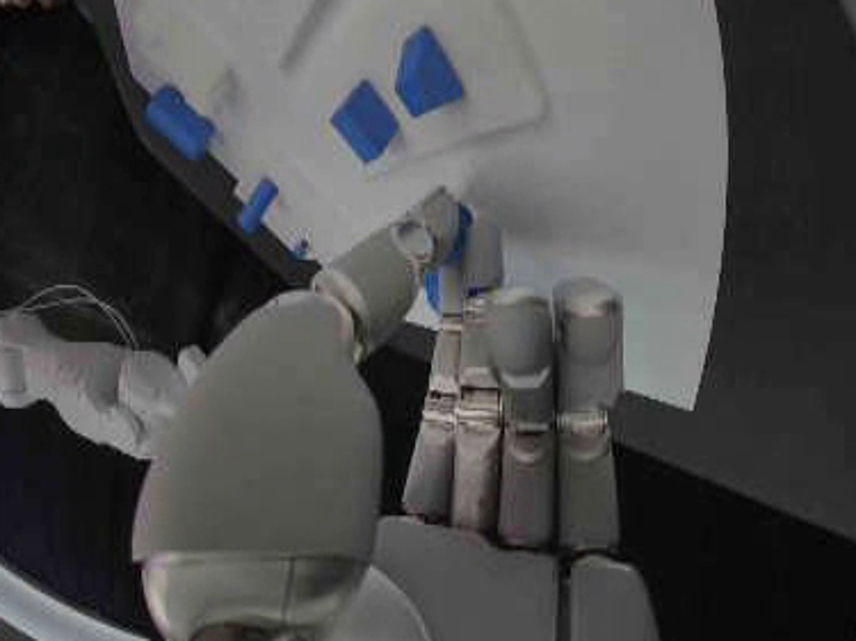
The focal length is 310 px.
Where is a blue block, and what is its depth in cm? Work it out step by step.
Pixel: (428, 80)
Endpoints: (405, 41), (438, 106)
Apparent size = sqrt((438 - 405)^2 + (106 - 41)^2) = 73 px
Physical size: about 2.0 cm
Distance = focal length * physical size / apparent size = 310 * 2.0 / 73 = 8.5 cm
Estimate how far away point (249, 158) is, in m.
0.25
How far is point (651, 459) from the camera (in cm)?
24.6
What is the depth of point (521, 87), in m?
0.07
